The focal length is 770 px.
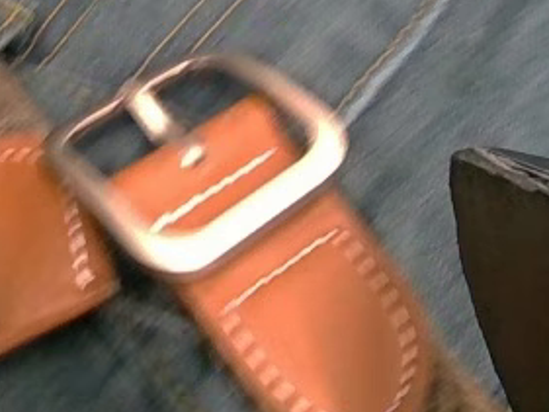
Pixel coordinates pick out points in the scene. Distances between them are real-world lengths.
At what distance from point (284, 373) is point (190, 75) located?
0.211 feet

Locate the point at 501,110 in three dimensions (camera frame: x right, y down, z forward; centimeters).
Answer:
(4.6, -2.0, 16.7)

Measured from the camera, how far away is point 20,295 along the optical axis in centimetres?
13.3

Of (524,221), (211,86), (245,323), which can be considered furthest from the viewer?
(211,86)

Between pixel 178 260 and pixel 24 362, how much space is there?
0.128 ft

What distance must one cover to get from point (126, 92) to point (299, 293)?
2.18 inches

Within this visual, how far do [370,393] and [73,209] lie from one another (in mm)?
59

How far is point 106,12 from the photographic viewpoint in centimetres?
17.5

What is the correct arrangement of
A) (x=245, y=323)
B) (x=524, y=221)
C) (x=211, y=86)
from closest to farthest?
(x=524, y=221), (x=245, y=323), (x=211, y=86)

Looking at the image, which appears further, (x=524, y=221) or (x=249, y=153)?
(x=249, y=153)

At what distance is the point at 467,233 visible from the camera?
103 millimetres

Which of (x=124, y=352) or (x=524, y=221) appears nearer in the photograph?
(x=524, y=221)

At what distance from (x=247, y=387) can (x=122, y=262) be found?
3.2cm

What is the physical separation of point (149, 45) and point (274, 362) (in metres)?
0.077

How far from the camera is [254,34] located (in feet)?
0.560

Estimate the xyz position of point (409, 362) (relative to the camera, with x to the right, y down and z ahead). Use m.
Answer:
(0.021, 0.024, 0.132)

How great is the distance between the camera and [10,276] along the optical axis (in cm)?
13.3

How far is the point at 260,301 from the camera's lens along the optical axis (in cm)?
13.4

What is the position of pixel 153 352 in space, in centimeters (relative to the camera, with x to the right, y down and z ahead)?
(-2.1, 2.5, 13.9)

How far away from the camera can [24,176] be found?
5.52 inches

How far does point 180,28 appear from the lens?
0.565 ft

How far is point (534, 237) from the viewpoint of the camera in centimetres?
8.5

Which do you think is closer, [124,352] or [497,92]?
[124,352]
